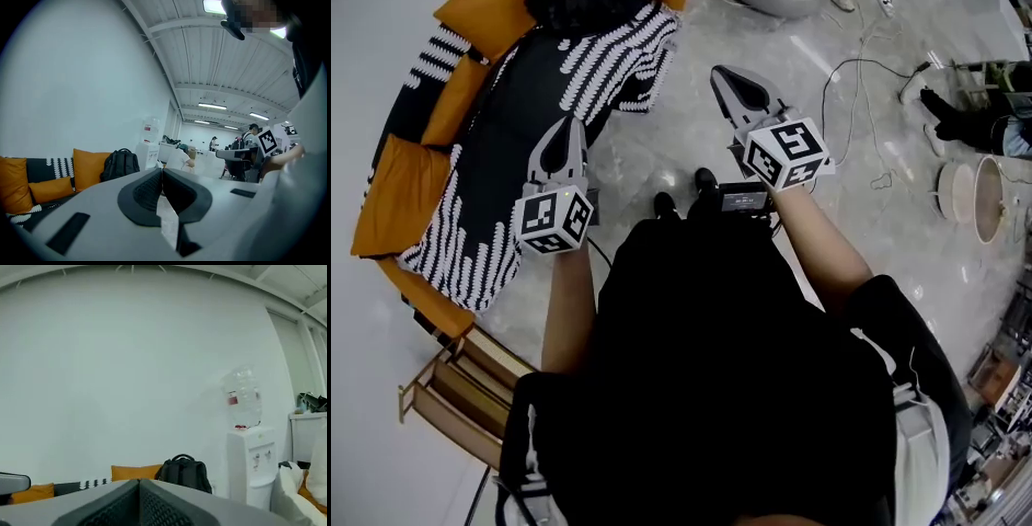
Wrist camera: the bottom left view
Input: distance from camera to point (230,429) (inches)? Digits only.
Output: 52.4
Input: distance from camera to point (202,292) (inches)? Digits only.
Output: 65.0
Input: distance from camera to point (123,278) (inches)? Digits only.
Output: 55.2
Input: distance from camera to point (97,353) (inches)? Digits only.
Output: 44.8
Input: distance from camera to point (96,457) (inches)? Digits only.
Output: 37.6
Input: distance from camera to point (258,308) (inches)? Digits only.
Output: 77.0
